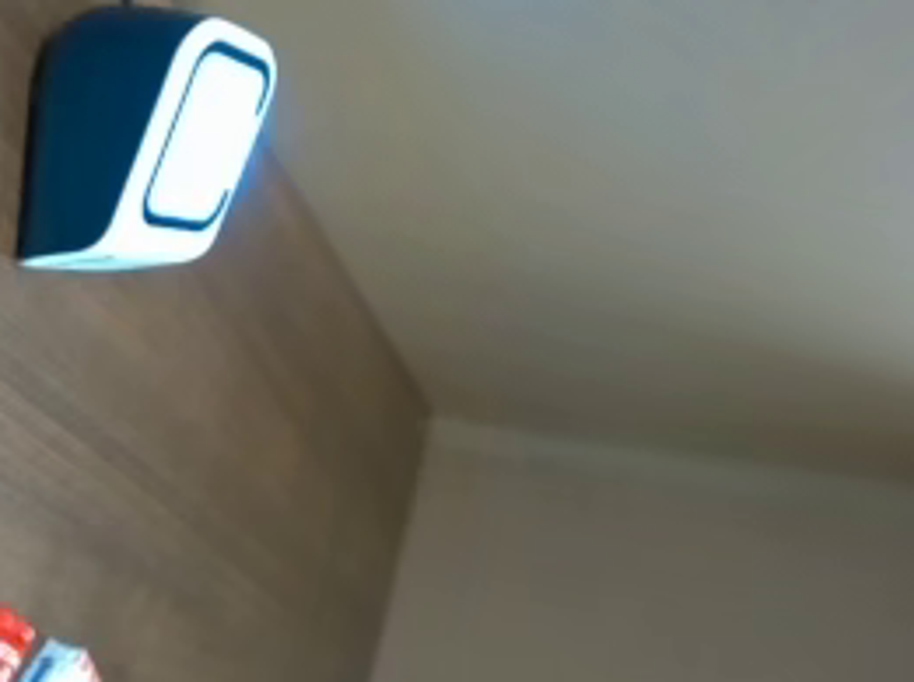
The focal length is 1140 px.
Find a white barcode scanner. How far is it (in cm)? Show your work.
Pixel: (152, 85)
Edge pixels: (136, 266), (162, 9)
Span in the image = √((162 - 136)² + (266 - 9)²) = 258 px
Real span ≈ 11.0 cm
Depth = focal length × real span / span in the image = 1140 × 11.0 / 258 = 48.6 cm
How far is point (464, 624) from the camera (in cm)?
107.5
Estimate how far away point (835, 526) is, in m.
0.996
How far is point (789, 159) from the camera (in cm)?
59.3
